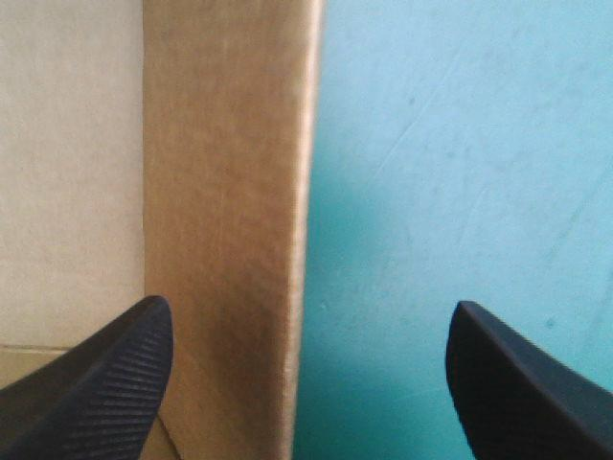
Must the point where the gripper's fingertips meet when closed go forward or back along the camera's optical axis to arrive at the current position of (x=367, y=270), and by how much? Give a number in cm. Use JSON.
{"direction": "forward", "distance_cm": 8.3}

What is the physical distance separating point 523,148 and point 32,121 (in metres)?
0.20

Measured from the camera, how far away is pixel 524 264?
207 millimetres

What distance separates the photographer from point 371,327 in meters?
0.21

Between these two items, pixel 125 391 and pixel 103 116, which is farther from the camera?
pixel 103 116

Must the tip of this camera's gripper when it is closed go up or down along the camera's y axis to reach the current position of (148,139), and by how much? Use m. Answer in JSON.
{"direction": "up", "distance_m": 0.058}

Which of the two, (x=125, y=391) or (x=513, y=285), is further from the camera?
(x=513, y=285)

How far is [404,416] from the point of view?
0.22 m

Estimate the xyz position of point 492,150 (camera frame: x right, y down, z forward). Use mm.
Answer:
(78, -24, 197)

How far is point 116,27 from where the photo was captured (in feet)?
0.60

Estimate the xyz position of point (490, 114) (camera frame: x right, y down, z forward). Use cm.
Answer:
(7.6, -3.8, 19.4)

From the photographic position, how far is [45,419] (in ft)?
0.22

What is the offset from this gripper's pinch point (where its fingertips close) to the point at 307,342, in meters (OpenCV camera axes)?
(0.000, 0.028, 0.088)

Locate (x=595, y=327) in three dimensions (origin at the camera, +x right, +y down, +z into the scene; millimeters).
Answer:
(129, 53, 213)

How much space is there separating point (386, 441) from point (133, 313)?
0.16 meters

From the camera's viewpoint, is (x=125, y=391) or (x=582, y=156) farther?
(x=582, y=156)

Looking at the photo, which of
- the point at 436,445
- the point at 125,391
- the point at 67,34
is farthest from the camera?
the point at 436,445

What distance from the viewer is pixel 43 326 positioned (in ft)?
0.67

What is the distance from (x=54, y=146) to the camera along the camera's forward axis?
19.1cm

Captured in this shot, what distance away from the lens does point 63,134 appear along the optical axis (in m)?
0.19

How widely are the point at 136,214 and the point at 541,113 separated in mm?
171

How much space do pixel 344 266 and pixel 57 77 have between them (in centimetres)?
13.8

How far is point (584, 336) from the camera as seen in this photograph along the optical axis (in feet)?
0.70

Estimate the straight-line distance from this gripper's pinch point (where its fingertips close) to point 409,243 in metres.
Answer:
0.09

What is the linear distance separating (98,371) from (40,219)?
5.37 inches

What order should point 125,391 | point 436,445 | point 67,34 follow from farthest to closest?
1. point 436,445
2. point 67,34
3. point 125,391
